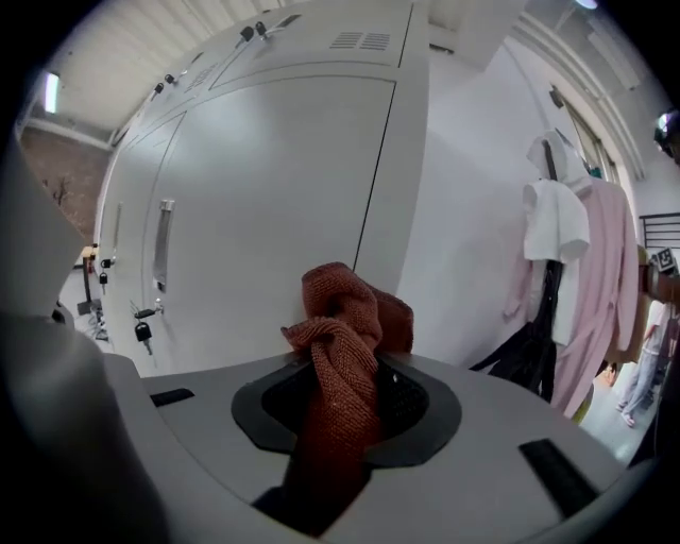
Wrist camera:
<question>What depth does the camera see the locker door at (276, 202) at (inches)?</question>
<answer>The camera is 3.8 inches from the locker door at (276, 202).</answer>
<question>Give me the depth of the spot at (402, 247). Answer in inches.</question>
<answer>The spot at (402, 247) sits about 3.4 inches away.</answer>
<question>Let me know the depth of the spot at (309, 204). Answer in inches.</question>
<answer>About 3.6 inches from the camera.</answer>
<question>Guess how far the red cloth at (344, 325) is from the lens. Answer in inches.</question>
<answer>Close to 3.0 inches.</answer>
